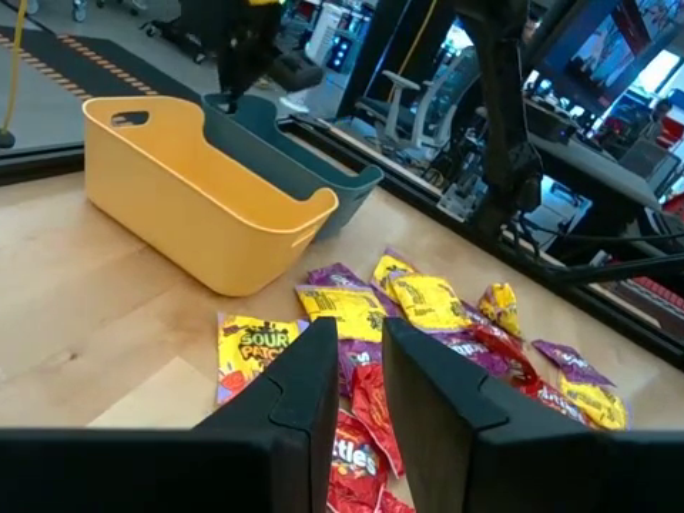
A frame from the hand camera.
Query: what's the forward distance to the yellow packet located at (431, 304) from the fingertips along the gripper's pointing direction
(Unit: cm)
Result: ~33.5 cm
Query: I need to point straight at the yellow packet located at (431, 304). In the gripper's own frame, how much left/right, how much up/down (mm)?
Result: 104 mm right; 148 mm down
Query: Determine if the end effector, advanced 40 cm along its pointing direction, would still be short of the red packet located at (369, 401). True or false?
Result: false
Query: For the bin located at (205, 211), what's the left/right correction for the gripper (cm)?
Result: 9.3 cm left
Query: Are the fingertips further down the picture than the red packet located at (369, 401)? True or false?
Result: false
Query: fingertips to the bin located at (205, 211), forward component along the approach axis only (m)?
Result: ~0.232 m
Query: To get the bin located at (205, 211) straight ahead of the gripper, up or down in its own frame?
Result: down
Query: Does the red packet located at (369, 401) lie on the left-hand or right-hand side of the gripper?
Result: right
